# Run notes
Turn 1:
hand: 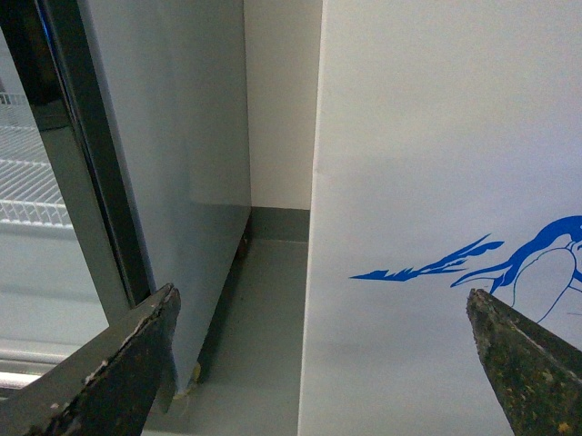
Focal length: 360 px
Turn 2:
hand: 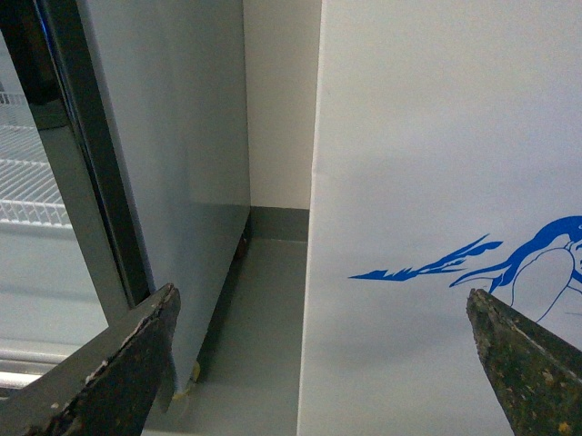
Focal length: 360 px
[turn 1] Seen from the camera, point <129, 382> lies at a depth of eight centimetres.
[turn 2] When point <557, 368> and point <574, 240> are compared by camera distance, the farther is point <574, 240>.
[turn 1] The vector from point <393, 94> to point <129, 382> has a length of twenty-one centimetres.
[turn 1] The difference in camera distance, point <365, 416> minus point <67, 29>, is sixteen centimetres.
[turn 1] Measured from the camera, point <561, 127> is twenty-three centimetres away.
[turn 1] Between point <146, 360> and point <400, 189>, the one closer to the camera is point <146, 360>.
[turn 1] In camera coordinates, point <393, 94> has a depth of twenty-three centimetres.
